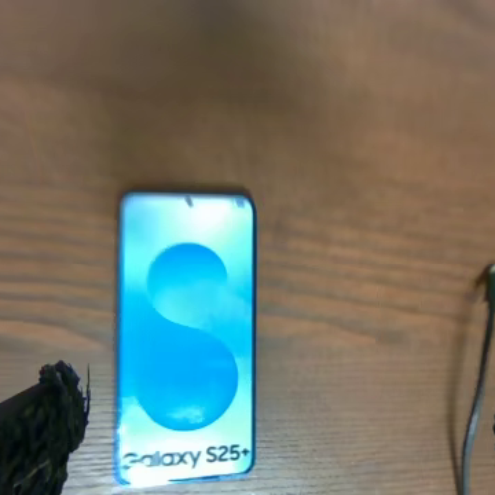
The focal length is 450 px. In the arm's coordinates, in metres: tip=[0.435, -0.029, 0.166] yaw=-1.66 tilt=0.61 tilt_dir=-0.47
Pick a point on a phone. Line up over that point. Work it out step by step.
Phone: pixel (187, 231)
Spot straight below the gripper: (216, 336)
Offset right in the picture ≈ -0.017 m
Offset up in the picture ≈ 0.057 m
Picture right, in the arm's axes = (cos(yaw), sin(yaw)) = (cos(-1.66), sin(-1.66)) = (-0.089, -0.996)
Picture up, in the arm's axes = (-sin(yaw), cos(yaw)) = (0.996, -0.089)
Move = offset right · picture right + offset up · picture up = -0.017 · (-0.089, -0.996) + 0.057 · (0.996, -0.089) = (0.058, 0.012) m
New position = tip + move = (0.435, -0.029) + (0.058, 0.012) = (0.493, -0.017) m
Length of the move = √(0.058² + 0.012²) = 0.059 m
Lined up before the move (within 0.02 m)? 0.059 ≥ 0.02, so no
